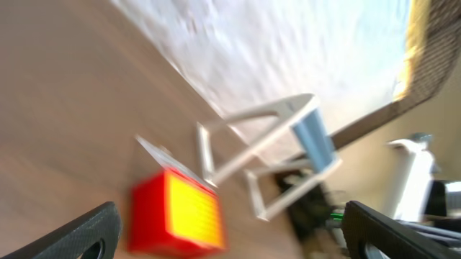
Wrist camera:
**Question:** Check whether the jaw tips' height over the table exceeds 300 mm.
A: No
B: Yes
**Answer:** A

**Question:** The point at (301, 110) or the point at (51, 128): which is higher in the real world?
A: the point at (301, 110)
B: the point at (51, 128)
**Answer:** A

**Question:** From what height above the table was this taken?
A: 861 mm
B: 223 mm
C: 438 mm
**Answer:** B

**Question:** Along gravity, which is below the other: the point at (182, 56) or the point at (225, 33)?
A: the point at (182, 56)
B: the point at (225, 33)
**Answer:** A

